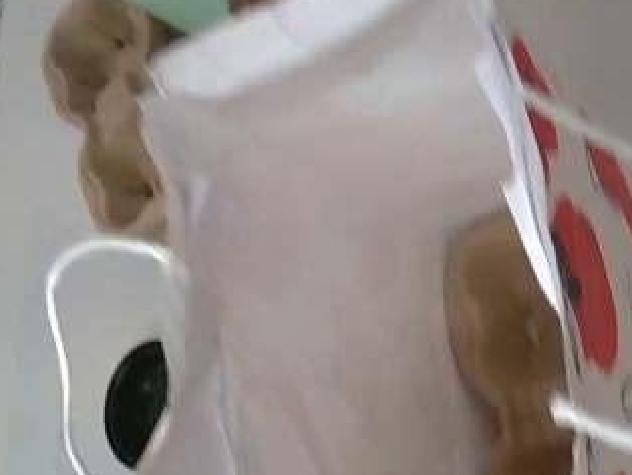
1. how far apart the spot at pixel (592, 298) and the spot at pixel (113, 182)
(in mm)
410
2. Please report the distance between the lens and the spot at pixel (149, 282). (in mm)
651
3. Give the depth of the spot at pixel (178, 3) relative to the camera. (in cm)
50.9
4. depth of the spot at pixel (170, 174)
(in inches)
10.7
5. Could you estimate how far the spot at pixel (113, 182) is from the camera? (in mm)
576
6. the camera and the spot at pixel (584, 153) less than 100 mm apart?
no
